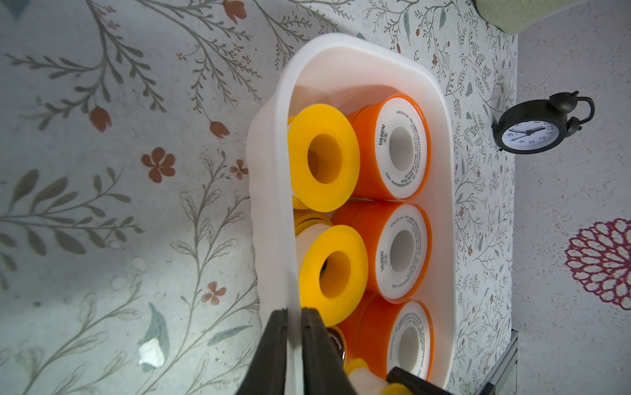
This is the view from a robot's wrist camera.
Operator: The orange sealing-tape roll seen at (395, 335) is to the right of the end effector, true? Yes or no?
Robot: Yes
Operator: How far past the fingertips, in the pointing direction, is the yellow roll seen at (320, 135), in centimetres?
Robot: Estimated 6.6 cm.
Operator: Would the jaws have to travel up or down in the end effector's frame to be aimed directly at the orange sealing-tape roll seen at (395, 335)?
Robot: It's down.
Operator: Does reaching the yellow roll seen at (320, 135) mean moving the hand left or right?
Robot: Hmm, right.
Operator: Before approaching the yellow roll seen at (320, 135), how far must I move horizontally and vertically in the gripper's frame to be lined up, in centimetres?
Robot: Shift 1.2 cm to the right and 6.0 cm up.
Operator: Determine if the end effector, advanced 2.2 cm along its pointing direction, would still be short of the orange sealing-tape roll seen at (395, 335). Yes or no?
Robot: Yes
